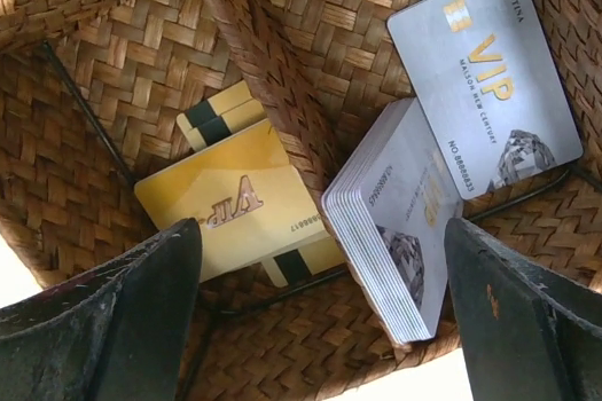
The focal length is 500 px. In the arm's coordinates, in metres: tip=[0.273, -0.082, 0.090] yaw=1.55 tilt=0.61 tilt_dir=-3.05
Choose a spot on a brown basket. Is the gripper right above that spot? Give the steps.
Brown basket: pixel (216, 0)
Where the gripper would land: (323, 227)
Gap right in the image ~ -0.030 m
Gap up in the image ~ 0.065 m
Image right, in the arm's axes = (cos(yaw), sin(yaw)) = (cos(1.55), sin(1.55)) = (0.021, 1.000)
Image up, in the arm's axes = (-sin(yaw), cos(yaw)) = (-1.000, 0.021)
Move = gap right * image right + gap up * image up = -0.030 * (0.021, 1.000) + 0.065 * (-1.000, 0.021) = (-0.066, -0.029) m
Target = tip + move = (0.273, -0.082) + (-0.066, -0.029) = (0.207, -0.111) m
Distance to move = sqrt((-0.066)**2 + (-0.029)**2) = 0.072 m
Lined up (within 0.02 m)? 0.072 >= 0.02, so no
